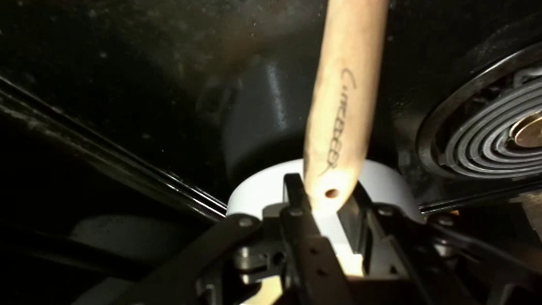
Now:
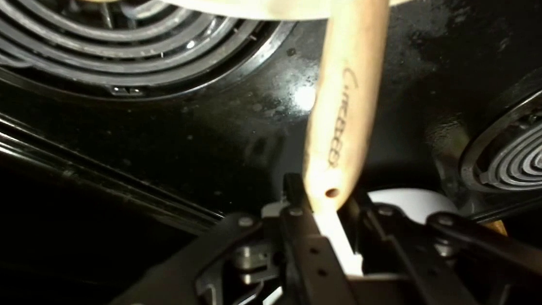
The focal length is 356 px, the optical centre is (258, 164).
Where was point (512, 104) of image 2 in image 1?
[477, 69]
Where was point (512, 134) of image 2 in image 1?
[473, 107]
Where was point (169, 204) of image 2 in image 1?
[87, 141]
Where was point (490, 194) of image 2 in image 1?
[449, 179]
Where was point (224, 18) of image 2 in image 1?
out of view
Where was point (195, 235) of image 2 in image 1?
[120, 182]
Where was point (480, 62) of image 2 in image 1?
[445, 5]
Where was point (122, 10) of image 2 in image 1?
out of view
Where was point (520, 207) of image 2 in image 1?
[478, 199]
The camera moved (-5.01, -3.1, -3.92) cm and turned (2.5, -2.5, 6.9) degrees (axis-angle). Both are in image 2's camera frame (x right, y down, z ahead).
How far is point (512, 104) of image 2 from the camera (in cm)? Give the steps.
Same point in image 1: (477, 69)
Lens distortion: small
Without the rotation = (477, 69) rotated by (-2.5, 2.5, -6.9) degrees = (484, 56)
Disparity in y = 56 - 104 = -48 px
Pixels from centre = 56 - 164 = -108 px
Depth = (focal length * move down - pixels from centre * move ahead) / disparity = (356 * (-3.1) - (-108) * (-3.92)) / (-48) = (-1103.6 - 423.36) / (-48) = -1526.96 / (-48) = 31.8 cm
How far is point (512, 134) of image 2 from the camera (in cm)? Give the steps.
Same point in image 1: (473, 107)
Lens distortion: small
Without the rotation = (473, 107) rotated by (-2.5, 2.5, -6.9) degrees = (485, 95)
Disparity in y = 95 - 134 = -39 px
Pixels from centre = 95 - 164 = -69 px
Depth = (focal length * move down - pixels from centre * move ahead) / disparity = (356 * (-3.1) - (-69) * (-3.92)) / (-39) = (-1103.6 - 270.48) / (-39) = -1374.08 / (-39) = 35.2 cm
